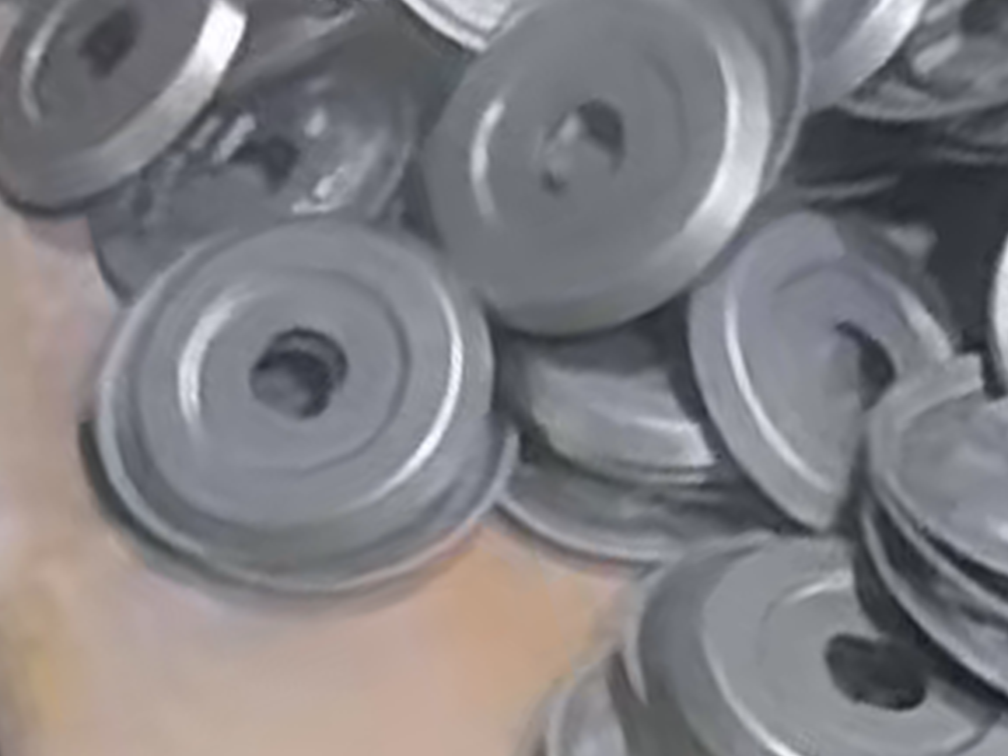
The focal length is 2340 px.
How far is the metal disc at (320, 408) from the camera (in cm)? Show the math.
Endpoints: (86, 421), (502, 421)
Real size: about 9.6 cm
Apparent size = 502 - 86 = 416 px
Distance = focal length * real size / apparent size = 2340 * 9.6 / 416 = 54.0 cm
